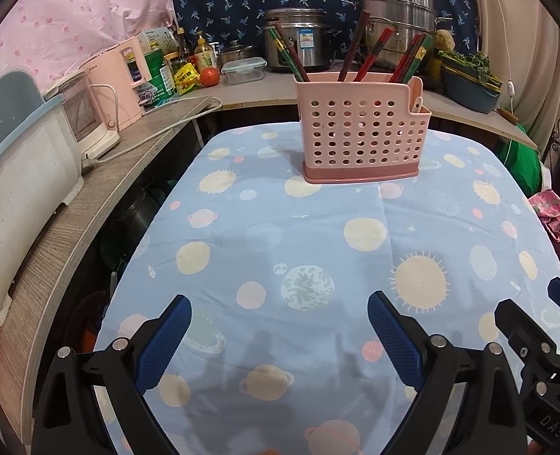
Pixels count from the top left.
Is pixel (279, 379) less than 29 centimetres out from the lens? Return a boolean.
True
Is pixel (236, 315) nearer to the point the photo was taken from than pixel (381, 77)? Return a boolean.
True
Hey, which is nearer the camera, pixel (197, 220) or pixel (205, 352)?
Pixel (205, 352)
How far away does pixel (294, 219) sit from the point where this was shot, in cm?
Around 27.9 centimetres
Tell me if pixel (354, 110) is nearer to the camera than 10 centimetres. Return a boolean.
False
